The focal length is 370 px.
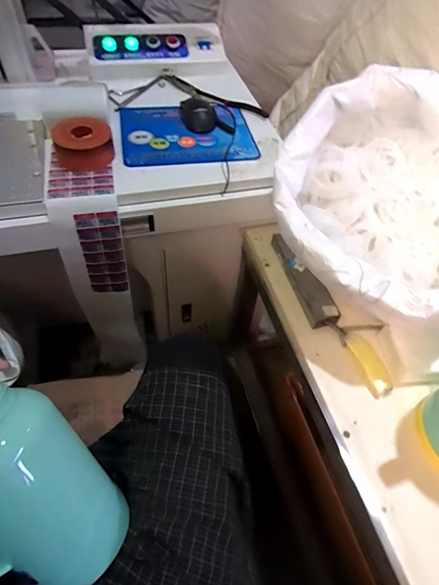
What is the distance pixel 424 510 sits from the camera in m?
0.465

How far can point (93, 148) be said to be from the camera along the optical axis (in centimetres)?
63.6

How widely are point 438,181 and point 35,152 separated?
0.679 m

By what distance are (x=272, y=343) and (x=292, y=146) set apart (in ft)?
2.291

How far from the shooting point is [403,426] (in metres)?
0.529

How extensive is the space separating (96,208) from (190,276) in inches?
11.29

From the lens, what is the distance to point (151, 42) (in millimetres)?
819

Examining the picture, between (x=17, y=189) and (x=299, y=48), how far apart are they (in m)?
1.006

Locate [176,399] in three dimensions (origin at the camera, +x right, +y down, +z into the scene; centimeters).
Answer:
(-5.5, 13.8, 47.5)

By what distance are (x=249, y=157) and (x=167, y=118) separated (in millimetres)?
204

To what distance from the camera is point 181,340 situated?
1003mm

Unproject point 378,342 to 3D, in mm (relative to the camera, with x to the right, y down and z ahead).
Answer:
(256, 80, 591)

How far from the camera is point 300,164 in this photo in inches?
21.44

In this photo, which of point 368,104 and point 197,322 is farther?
point 197,322

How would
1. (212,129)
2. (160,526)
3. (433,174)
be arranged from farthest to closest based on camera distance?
1. (212,129)
2. (433,174)
3. (160,526)

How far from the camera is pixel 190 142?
712 mm

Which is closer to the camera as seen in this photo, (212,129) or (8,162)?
(8,162)

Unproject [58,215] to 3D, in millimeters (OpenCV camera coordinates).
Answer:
(-265, -127, 607)

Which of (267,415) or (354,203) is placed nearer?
(354,203)

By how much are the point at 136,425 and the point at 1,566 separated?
0.623 ft

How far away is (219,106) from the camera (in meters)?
0.780

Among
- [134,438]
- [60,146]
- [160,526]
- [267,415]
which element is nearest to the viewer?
[160,526]

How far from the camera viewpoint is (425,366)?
0.541 m
